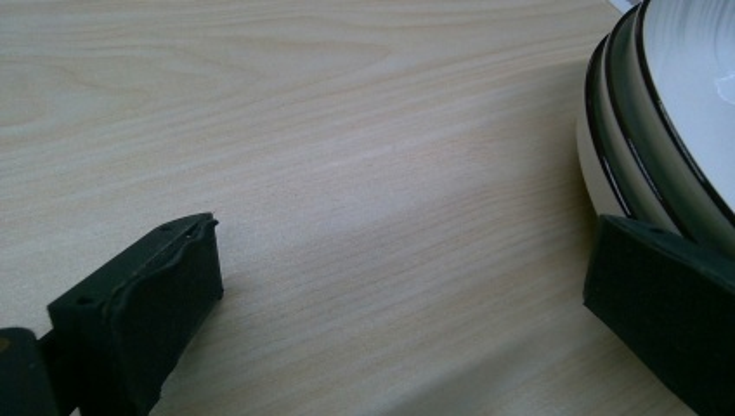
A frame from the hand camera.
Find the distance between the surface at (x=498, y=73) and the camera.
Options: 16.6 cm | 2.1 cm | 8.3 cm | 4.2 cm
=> 16.6 cm
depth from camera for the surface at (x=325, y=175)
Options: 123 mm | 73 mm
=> 123 mm
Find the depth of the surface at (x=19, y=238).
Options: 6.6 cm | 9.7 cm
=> 9.7 cm
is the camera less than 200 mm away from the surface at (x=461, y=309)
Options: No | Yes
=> Yes
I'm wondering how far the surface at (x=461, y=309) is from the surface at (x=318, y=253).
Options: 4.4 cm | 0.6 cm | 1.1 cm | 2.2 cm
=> 4.4 cm
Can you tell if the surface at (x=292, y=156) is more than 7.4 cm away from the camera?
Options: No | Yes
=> Yes
